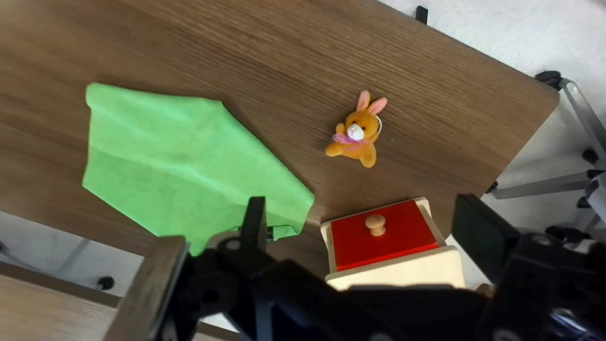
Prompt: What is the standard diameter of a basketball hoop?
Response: A standard basketball hoop is 18 inches, or about 46 centimetres, in diameter.

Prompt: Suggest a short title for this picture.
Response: Plush bunny on a wooden table

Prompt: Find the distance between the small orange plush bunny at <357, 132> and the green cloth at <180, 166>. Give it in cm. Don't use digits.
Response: twenty-three centimetres

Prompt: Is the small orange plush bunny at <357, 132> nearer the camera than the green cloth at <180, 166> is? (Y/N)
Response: Y

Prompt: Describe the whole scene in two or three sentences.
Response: A green cloth, a small orange plush bunny and a box with a red panel and a wooden knob are on a brown wood-grain table. Dark gripper parts reach in from the bottom of the view. A pale floor and some metal legs can be seen beyond the table's edges.

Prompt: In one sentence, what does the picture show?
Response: It shows a gripper's view of a wood-grain table holding a green cloth, a toy bunny and a red-and-cream box with a knob.

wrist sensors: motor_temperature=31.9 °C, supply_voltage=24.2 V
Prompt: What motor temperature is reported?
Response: 31.9 °C

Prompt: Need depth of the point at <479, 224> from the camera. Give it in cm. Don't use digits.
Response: fourteen centimetres

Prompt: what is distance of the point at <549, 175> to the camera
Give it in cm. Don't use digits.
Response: one hundred thirty-three centimetres

